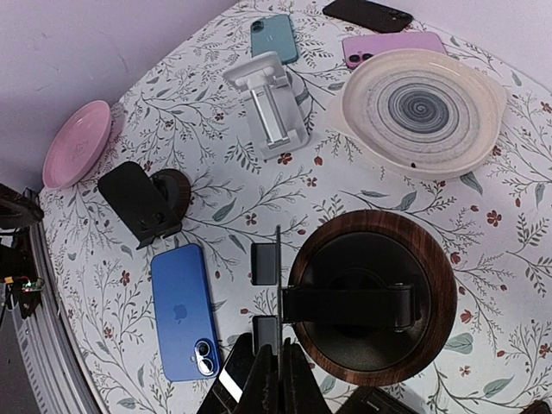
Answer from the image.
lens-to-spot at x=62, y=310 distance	35 centimetres
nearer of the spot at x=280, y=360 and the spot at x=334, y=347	the spot at x=280, y=360
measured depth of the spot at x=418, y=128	29 centimetres
